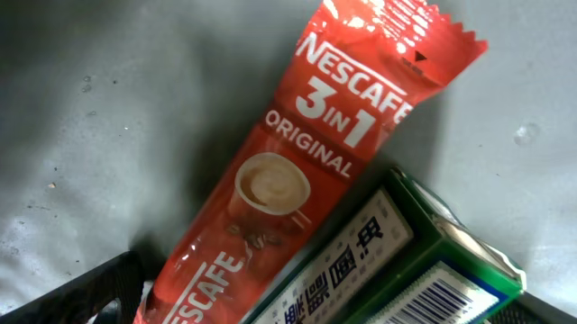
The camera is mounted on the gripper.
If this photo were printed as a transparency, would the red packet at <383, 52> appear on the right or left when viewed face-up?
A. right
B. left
A
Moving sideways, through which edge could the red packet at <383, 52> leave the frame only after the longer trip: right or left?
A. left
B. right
A
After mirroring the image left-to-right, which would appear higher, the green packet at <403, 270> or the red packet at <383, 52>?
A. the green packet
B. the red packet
B
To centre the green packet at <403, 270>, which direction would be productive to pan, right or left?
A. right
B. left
A
